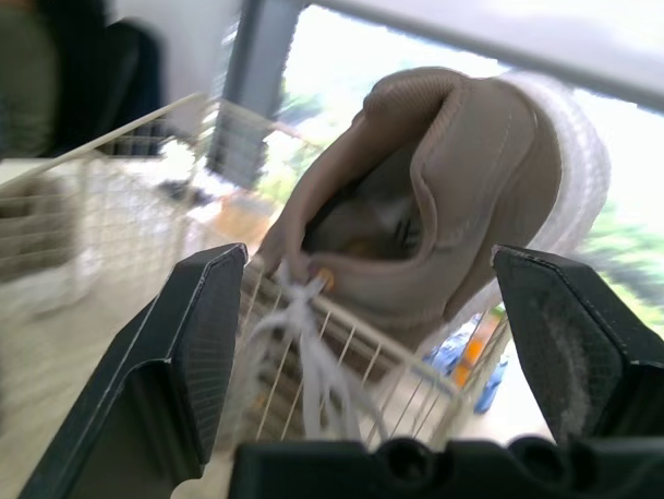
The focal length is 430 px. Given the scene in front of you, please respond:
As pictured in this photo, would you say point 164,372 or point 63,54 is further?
point 63,54

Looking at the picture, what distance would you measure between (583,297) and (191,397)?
65 millimetres

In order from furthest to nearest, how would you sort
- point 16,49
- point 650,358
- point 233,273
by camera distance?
1. point 16,49
2. point 233,273
3. point 650,358

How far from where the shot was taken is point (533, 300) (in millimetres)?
84

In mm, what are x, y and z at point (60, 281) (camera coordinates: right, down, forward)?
(-249, 29, 385)

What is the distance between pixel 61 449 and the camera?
0.05 m

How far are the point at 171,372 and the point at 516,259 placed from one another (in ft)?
0.24

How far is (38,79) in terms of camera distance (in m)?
0.84

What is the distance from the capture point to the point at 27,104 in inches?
33.18

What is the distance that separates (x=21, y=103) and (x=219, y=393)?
1.02m

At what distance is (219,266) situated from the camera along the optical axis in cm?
8.3

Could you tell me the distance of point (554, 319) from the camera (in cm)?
7.6

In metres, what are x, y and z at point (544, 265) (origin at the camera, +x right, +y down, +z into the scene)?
(0.040, 0.003, 0.080)

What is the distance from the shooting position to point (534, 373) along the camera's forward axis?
8.2 cm

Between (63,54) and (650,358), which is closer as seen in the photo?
(650,358)

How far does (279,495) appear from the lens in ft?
0.15

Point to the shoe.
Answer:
[443,195]
